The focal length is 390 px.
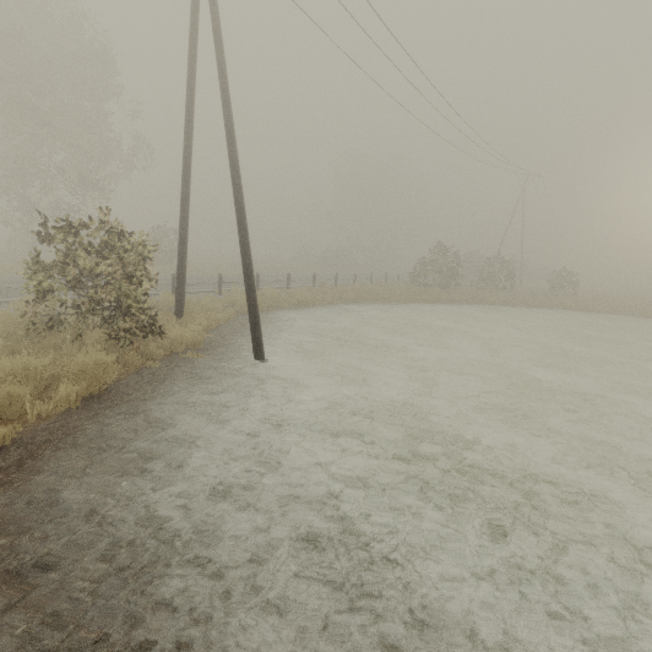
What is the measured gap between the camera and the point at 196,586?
332 cm

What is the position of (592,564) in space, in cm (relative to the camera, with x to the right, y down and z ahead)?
(275, 246, 427)

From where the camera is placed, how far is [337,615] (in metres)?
3.26

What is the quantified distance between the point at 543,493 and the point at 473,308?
20.3 meters

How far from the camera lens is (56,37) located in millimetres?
23573

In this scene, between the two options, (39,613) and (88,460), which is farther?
(88,460)

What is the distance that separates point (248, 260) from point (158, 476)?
594 cm

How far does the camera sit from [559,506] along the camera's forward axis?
522cm

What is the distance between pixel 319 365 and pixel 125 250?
17.0 feet

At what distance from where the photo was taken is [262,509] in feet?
14.4

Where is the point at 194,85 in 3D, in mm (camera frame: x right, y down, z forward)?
(-3604, -6564, 10359)

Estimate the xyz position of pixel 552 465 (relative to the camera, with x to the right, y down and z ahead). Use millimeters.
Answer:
(3477, 2143, 6307)

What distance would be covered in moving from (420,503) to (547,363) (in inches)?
389

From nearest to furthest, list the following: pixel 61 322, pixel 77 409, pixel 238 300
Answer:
pixel 77 409 → pixel 61 322 → pixel 238 300

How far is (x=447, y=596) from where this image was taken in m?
3.61

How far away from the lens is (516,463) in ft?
20.3

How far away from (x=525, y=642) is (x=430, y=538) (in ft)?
3.82

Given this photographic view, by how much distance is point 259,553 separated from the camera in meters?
3.77

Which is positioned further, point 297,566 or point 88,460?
point 88,460

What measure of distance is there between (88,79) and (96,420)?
29165 millimetres

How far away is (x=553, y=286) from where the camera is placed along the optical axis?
33780mm

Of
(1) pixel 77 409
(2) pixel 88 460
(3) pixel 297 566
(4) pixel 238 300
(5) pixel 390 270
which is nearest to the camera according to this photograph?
(3) pixel 297 566

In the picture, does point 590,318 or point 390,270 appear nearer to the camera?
point 590,318
